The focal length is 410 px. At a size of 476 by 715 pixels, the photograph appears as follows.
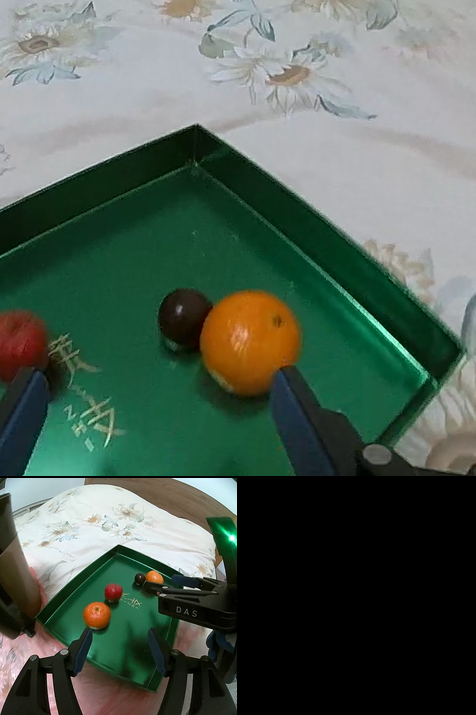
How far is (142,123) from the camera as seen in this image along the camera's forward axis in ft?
0.98

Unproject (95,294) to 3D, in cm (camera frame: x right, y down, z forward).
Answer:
(-7.6, 3.0, 20.9)

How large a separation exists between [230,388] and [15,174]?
208 millimetres

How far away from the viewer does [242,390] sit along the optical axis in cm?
16.3

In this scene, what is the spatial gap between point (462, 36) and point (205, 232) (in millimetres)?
413

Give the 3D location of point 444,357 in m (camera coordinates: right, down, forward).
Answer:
(0.109, 0.058, 0.184)

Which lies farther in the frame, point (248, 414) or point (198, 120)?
point (198, 120)

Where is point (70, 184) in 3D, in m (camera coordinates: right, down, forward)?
(-0.098, -0.033, 0.227)

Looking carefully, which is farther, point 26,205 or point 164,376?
point 26,205

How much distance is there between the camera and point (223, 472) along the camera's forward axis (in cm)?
15.6

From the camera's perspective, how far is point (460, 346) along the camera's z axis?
0.577ft

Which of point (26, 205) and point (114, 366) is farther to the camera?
point (26, 205)

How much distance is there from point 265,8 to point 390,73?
0.17m

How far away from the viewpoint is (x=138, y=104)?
1.034ft

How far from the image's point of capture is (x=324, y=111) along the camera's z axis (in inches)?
13.20

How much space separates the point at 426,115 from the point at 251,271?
0.24 meters

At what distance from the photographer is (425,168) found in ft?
0.99

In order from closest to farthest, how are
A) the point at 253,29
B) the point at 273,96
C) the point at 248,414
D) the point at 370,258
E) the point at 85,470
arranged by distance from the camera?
1. the point at 85,470
2. the point at 248,414
3. the point at 370,258
4. the point at 273,96
5. the point at 253,29

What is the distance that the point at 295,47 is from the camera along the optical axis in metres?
0.41

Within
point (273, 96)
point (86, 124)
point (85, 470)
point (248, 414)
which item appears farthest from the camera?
point (273, 96)

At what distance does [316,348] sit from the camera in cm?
20.3

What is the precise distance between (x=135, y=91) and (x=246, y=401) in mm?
271
